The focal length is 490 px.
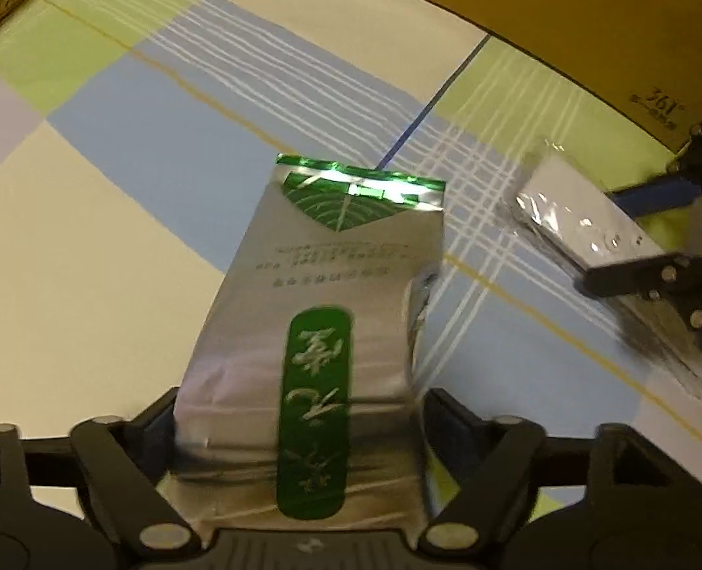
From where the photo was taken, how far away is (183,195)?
0.710 ft

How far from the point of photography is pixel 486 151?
0.244 m

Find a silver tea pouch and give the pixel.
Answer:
[320,286]

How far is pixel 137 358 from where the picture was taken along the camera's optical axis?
0.186 metres

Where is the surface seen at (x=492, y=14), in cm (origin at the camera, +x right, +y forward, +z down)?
(9.6, 27.8, -17.6)

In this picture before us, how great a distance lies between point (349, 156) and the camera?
0.233m

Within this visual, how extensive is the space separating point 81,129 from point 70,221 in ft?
0.192

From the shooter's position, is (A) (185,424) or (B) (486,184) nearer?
(A) (185,424)

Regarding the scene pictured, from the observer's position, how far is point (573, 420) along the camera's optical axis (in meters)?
0.193

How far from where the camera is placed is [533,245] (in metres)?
0.225

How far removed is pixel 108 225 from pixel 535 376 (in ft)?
0.667

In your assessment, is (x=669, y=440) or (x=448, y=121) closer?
(x=669, y=440)

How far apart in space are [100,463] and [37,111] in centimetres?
24.5

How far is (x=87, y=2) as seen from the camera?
10.62 inches

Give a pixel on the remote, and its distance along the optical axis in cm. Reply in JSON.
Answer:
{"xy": [570, 214], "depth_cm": 22.8}

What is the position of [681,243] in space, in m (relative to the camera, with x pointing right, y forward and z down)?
(0.192, 0.237, -0.024)

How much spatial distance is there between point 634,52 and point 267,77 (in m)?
0.226

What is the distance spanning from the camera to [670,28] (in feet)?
0.706

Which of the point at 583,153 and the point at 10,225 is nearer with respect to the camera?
the point at 10,225
